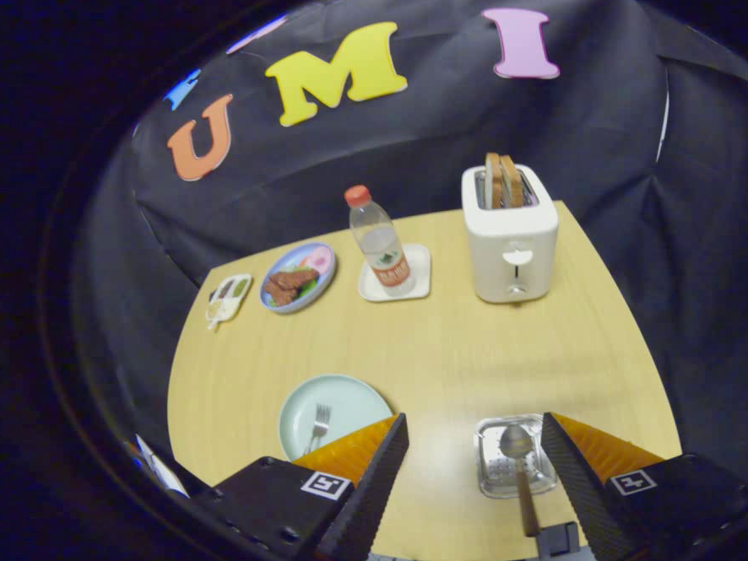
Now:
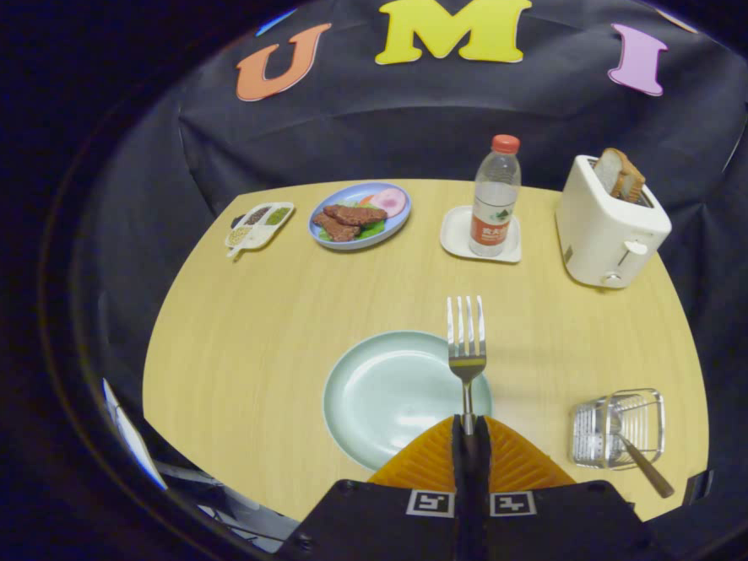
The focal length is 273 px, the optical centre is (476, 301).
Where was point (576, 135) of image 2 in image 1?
[485, 145]
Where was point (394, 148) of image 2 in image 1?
[323, 203]
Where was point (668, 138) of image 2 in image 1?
[584, 117]
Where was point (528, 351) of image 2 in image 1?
[438, 382]
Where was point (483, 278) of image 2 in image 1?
[398, 317]
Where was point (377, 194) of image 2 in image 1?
[310, 255]
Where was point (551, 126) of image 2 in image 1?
[457, 144]
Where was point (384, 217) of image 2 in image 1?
[316, 276]
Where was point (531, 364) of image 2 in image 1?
[442, 394]
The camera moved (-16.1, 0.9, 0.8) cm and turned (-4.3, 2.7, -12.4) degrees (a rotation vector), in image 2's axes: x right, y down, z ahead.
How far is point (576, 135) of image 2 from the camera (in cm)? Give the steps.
Match in image 1: (485, 145)
Lens distortion: too large to triangulate
Depth by eye ≈ 52.3 cm
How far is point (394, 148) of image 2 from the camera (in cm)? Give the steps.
Match in image 1: (323, 203)
Lens distortion: too large to triangulate
Depth by eye ≈ 56.5 cm
